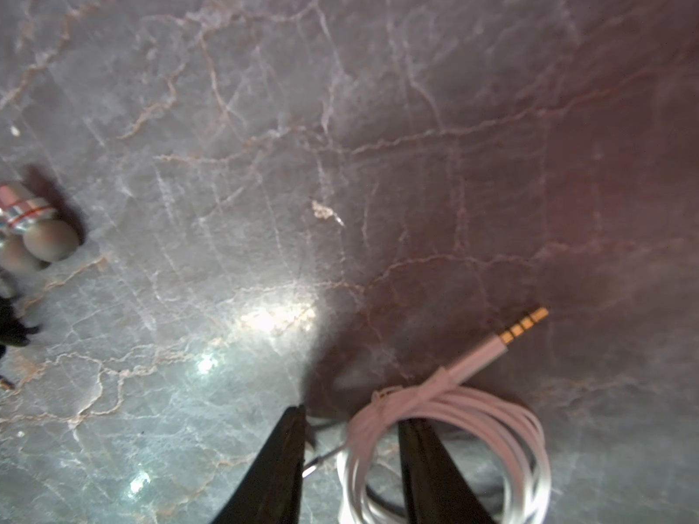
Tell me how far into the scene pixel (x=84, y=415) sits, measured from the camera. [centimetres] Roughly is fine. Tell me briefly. The depth of pixel (x=84, y=415) is 12 centimetres.
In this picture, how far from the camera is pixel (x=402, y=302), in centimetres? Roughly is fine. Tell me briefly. The range from the camera to pixel (x=402, y=302) is 9 centimetres.
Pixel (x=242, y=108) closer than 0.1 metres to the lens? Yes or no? Yes.
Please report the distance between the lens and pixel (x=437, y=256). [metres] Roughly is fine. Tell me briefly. Measured from the camera, pixel (x=437, y=256) is 0.08 metres away.
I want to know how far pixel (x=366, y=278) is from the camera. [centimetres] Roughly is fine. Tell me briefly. Looking through the camera, pixel (x=366, y=278) is about 8 centimetres away.
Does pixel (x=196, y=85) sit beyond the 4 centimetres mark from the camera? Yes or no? Yes.
